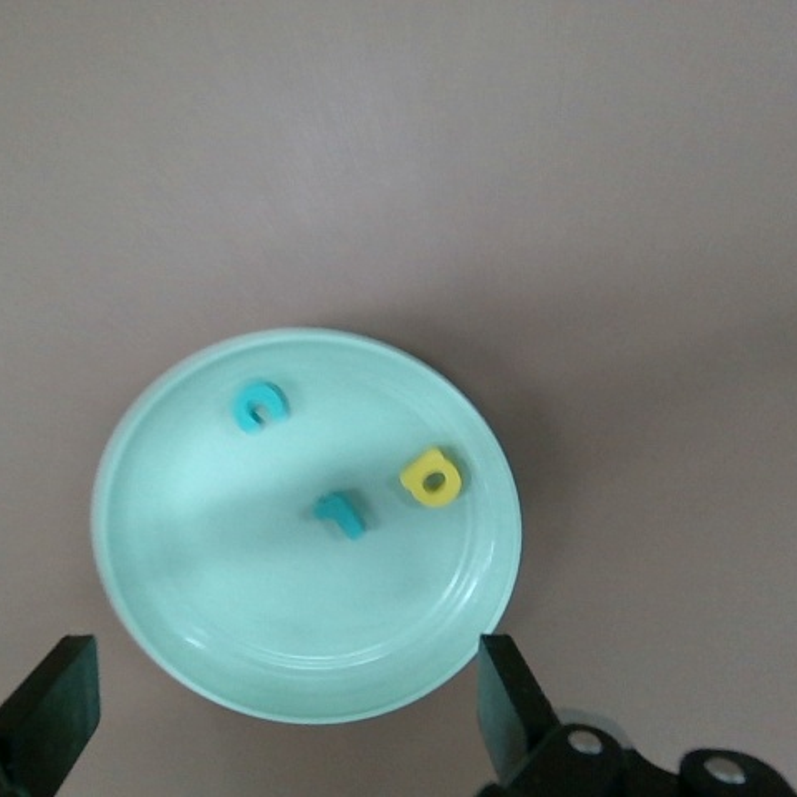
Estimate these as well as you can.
Do you know how wide the green plate near [294, 621] is? Tell me briefly.
The width of the green plate near [294, 621] is 201 mm.

Looking at this photo, what's the depth of the green plate near [294, 621]? Tell me briefly.
Along the camera's viewing axis, the green plate near [294, 621] is 334 mm out.

